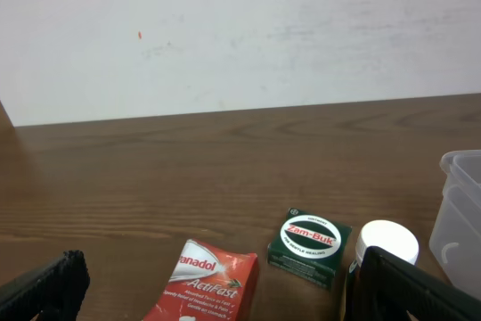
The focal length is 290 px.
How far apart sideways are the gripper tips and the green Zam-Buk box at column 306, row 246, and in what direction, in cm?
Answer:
8.5 to the right
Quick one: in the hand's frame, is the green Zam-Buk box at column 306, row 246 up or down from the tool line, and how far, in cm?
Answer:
11.7 down
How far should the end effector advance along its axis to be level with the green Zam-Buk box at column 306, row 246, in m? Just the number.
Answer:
0.135
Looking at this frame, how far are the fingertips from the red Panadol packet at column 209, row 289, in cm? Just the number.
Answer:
15.0
